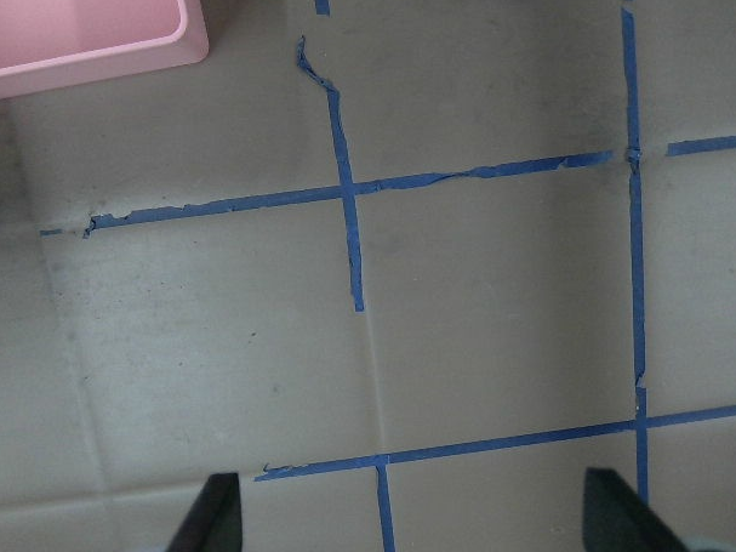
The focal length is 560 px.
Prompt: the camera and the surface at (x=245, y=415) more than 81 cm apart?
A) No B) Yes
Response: A)

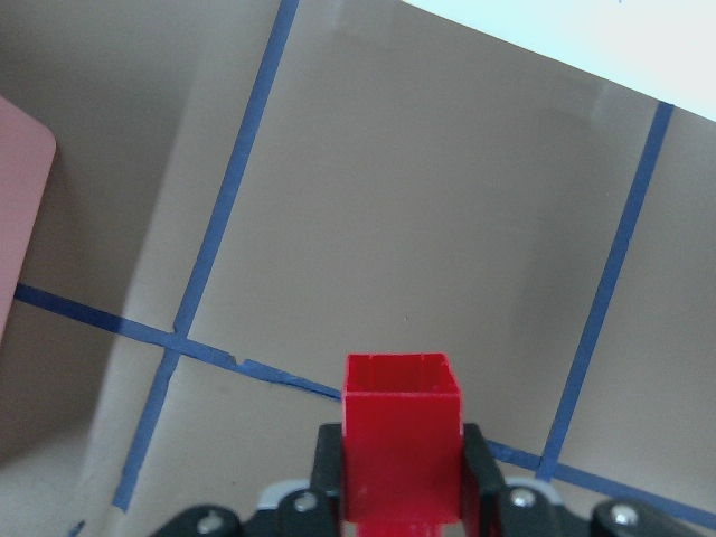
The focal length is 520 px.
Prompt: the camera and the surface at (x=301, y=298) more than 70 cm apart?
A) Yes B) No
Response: B)

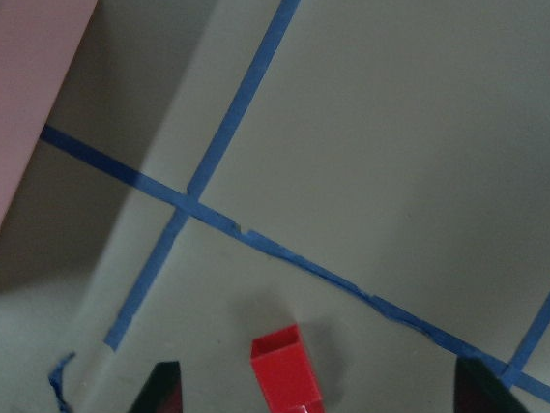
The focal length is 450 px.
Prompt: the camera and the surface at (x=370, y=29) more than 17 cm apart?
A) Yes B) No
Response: A)

